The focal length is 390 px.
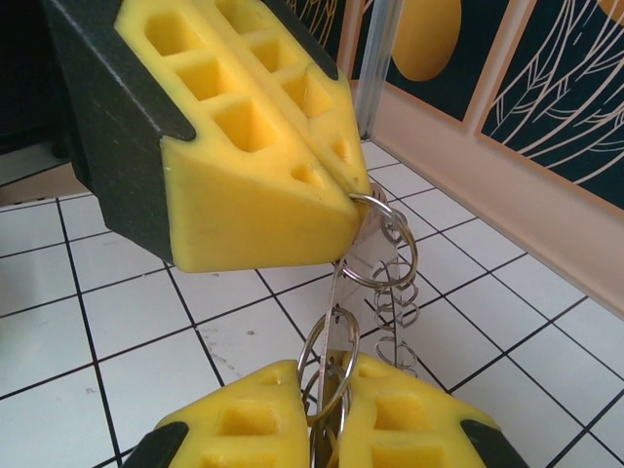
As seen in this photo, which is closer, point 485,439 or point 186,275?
point 485,439

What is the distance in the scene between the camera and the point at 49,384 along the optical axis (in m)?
0.356

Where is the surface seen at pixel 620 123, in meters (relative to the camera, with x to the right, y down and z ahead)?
(0.405, -0.150, 0.500)

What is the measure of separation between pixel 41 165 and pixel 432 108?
745 millimetres

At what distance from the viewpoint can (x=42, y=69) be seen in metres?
0.088

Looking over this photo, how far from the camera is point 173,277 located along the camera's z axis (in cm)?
47.7

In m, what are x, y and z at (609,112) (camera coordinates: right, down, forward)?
(0.396, -0.167, 0.507)

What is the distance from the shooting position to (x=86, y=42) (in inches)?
2.47

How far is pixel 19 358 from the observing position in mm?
372

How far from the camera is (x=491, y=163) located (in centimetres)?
67.0

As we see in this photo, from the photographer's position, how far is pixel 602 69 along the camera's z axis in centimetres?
50.2

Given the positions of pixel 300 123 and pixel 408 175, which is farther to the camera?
pixel 408 175

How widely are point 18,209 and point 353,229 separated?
62.5 cm

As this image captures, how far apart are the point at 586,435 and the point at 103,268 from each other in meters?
0.564

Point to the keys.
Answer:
[349, 268]

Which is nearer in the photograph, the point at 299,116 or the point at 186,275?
the point at 299,116

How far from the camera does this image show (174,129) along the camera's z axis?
0.063 m

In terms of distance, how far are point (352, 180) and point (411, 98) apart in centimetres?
77.7

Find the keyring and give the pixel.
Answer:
[411, 256]
